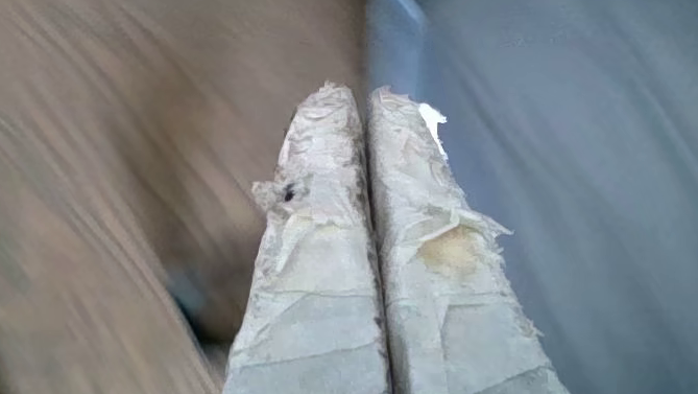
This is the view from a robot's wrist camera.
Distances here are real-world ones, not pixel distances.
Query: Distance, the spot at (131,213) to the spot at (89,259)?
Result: 4.4 cm
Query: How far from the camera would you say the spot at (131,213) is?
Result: 40.9 cm
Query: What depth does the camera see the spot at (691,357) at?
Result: 35.6 cm
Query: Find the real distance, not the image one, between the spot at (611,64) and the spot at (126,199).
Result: 28.6 cm
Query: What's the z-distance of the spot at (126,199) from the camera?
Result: 40.8 cm
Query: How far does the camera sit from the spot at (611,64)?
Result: 33.9 cm
